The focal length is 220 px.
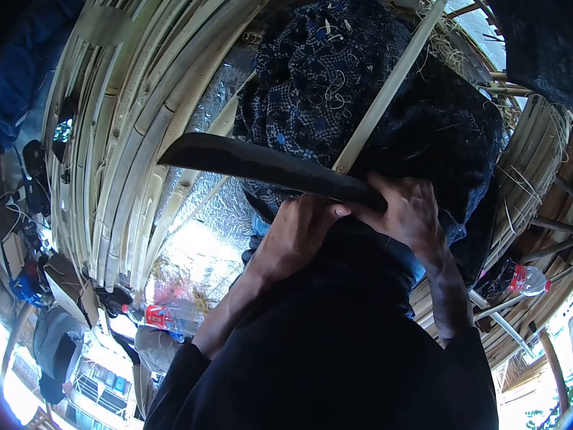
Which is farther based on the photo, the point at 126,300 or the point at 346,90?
the point at 126,300

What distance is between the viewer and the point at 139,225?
1.460 ft

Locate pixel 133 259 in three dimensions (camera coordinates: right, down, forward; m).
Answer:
(-0.424, 0.118, 0.493)

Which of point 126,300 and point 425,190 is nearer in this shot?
point 425,190

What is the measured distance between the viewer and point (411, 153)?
0.291 metres

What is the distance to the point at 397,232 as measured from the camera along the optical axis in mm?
269

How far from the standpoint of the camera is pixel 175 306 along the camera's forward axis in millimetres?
653

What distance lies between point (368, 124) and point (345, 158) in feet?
0.183

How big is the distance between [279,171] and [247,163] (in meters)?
0.038

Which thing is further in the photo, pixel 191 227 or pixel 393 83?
pixel 191 227

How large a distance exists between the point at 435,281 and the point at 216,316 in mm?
344

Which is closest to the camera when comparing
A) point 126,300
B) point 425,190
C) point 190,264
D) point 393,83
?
point 393,83

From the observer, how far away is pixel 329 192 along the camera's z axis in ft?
0.882

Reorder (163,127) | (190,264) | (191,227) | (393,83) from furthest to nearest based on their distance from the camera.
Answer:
(190,264) → (191,227) → (163,127) → (393,83)

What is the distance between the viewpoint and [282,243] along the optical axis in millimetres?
262

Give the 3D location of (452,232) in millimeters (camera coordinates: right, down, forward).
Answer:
(307, 30, 321)

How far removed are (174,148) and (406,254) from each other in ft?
1.191

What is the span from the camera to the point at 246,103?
0.304 meters

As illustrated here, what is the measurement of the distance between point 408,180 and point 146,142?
0.446 meters

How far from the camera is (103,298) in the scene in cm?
63.7

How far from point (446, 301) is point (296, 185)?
303 mm

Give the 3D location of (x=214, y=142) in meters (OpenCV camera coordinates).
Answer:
(-0.080, -0.080, 0.224)

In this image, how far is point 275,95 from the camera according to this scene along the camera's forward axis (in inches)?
10.33
